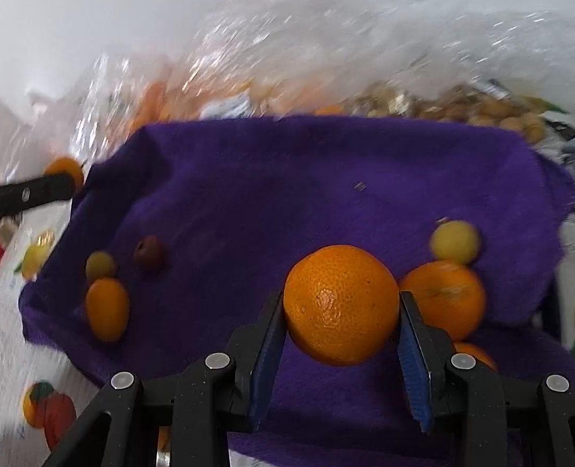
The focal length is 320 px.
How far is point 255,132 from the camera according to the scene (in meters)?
0.243

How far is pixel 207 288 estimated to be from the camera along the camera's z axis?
0.194 m

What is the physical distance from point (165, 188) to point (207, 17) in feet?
0.595

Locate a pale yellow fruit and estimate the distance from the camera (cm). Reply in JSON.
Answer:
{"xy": [455, 242], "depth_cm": 14.5}

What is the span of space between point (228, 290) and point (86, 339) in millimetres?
110

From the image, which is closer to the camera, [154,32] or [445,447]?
[445,447]

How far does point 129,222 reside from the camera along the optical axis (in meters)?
0.254

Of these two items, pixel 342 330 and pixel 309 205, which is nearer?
pixel 342 330

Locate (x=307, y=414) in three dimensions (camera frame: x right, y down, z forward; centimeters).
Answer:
(0.6, 8.5, 13.6)

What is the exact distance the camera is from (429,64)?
186 mm

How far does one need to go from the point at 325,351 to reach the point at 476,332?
86mm

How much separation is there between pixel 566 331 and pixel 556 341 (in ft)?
0.146

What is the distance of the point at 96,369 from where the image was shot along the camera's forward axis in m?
0.141

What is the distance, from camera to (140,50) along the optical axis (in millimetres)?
355

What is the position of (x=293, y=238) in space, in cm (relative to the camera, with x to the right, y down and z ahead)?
(0.3, 0.3, 20.1)

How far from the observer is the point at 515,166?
0.160 meters

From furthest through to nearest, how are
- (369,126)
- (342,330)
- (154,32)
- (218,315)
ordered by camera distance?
1. (154,32)
2. (369,126)
3. (218,315)
4. (342,330)

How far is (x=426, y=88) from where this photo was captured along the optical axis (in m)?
0.193
